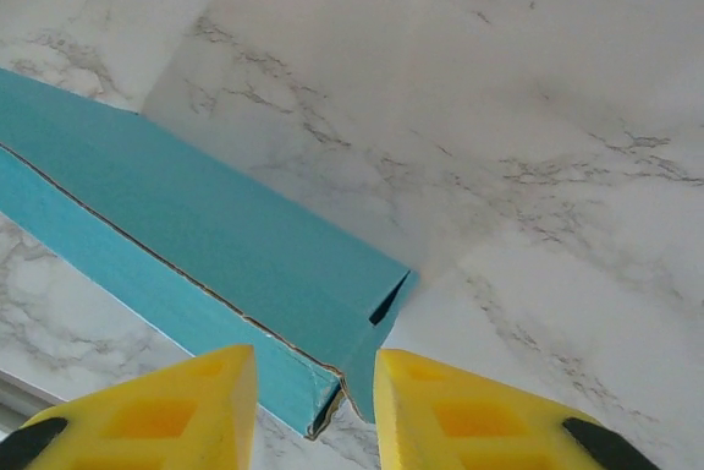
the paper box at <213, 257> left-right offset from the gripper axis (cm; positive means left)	3.1
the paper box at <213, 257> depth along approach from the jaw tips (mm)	54
